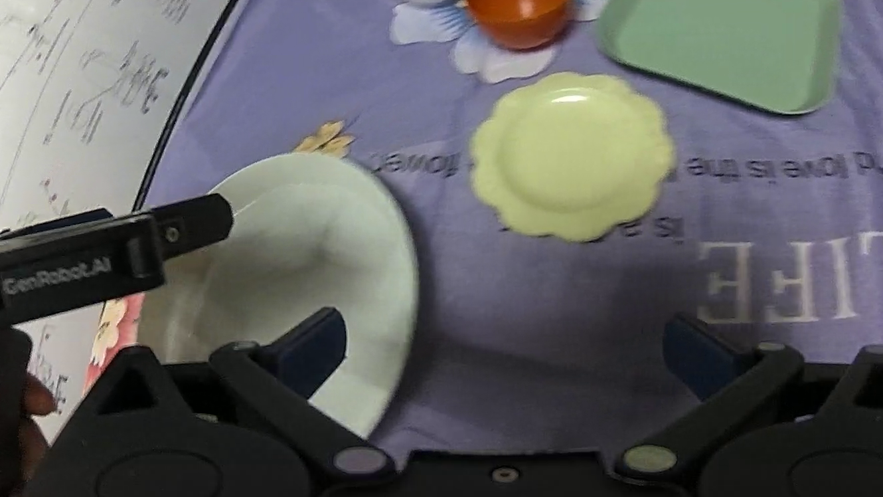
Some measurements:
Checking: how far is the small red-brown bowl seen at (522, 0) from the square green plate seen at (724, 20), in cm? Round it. Close to 13 centimetres.
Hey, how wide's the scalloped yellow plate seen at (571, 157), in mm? 102 millimetres or so.
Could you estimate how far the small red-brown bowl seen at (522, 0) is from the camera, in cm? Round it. It's about 30 centimetres away.
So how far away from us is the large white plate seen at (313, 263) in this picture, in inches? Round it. 9 inches.
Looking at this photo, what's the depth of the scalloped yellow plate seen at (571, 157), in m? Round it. The depth is 0.24 metres.
